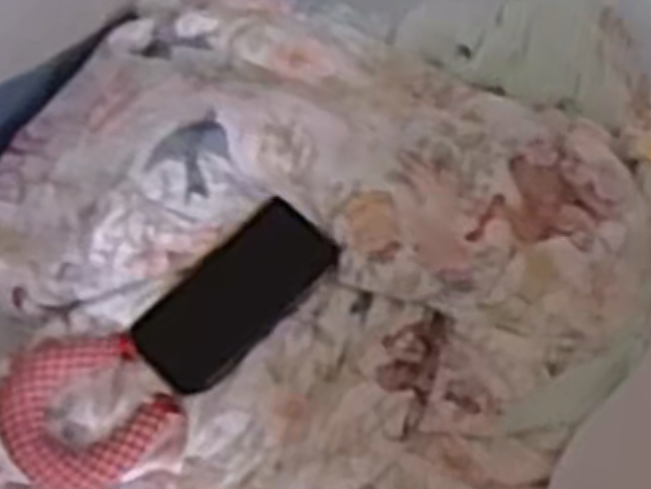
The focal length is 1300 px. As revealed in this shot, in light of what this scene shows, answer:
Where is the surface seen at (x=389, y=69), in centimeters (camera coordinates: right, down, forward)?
(5.5, -14.9, 111.7)

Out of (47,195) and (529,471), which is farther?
(47,195)

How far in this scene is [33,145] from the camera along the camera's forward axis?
1.151 meters

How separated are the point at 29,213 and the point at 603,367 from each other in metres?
0.474

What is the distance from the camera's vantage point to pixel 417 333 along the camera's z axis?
97.2cm

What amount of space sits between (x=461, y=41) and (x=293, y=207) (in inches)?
9.54

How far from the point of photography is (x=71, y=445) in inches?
36.79

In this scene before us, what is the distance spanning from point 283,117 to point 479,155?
15.2cm

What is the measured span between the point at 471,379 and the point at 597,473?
0.130 m

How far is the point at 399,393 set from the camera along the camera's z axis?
3.147 ft

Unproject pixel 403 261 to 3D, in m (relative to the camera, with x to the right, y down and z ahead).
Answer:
(0.057, 0.012, 0.959)

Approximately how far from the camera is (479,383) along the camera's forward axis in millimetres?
972

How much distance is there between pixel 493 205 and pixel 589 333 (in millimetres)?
120

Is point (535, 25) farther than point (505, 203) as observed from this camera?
Yes

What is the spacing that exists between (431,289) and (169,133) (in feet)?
0.746

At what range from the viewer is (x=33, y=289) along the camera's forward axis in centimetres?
101.2

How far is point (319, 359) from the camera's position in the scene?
962 millimetres

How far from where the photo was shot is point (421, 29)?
1125 millimetres

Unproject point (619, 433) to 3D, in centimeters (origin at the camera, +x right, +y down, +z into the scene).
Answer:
(20.6, 13.3, 89.4)

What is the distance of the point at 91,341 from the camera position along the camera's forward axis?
98.0cm

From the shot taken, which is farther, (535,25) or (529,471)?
(535,25)
